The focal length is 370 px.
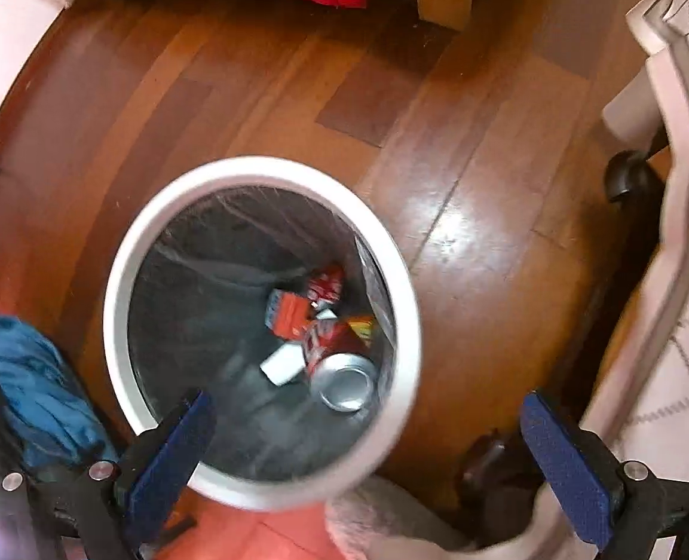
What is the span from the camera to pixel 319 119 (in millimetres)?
528

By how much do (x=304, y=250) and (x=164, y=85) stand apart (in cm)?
55.2

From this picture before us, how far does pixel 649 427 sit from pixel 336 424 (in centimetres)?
25.2

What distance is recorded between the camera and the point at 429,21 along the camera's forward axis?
1.666ft

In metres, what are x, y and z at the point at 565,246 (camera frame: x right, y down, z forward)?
(0.293, -0.046, 0.429)

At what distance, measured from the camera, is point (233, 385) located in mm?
376

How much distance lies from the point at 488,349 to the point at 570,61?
49.4cm

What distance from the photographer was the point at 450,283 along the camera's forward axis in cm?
45.9

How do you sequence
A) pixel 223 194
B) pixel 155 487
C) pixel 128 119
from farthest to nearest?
pixel 128 119 → pixel 223 194 → pixel 155 487

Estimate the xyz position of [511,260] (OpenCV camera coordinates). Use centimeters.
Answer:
(21.5, -2.6, 44.4)

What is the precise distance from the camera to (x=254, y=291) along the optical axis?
1.389ft

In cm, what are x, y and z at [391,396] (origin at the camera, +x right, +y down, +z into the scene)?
(2.6, 6.6, 20.2)

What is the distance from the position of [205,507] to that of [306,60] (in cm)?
77.4

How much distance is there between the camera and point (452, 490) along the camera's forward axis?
427 mm

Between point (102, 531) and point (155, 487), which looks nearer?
point (102, 531)

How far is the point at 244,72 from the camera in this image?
0.576 metres

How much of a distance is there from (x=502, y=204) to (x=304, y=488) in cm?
41.3

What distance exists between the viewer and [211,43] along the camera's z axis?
2.000 ft

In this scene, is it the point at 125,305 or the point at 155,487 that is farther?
the point at 125,305

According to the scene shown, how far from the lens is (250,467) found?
25.2 centimetres

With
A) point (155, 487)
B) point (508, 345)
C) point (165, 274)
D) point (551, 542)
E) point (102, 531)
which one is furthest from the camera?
point (508, 345)

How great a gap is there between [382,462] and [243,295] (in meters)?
0.284

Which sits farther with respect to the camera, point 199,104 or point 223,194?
point 199,104
